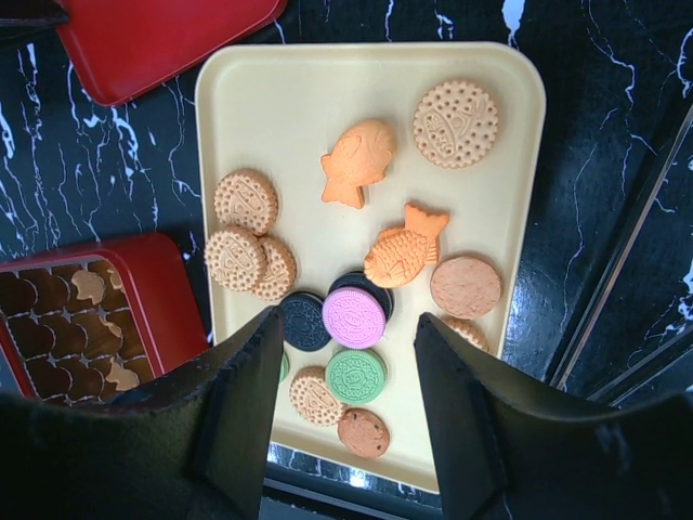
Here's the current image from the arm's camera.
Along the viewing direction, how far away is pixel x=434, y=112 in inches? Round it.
9 in
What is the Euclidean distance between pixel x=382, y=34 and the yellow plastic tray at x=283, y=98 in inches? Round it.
3 in
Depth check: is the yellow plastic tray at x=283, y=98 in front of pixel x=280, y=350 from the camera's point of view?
No
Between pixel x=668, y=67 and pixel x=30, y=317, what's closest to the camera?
Pixel x=668, y=67
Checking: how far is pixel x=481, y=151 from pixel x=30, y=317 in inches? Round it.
16 in
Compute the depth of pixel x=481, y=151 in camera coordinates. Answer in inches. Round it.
9 in
